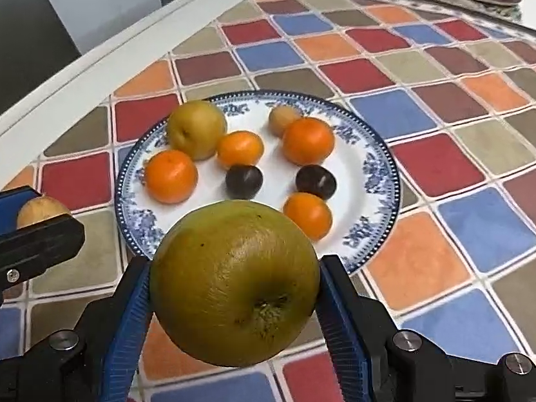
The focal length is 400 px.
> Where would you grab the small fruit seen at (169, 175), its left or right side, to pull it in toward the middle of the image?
right
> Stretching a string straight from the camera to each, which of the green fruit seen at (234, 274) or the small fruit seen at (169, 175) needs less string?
the green fruit
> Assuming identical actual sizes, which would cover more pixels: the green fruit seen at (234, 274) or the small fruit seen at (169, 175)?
the green fruit
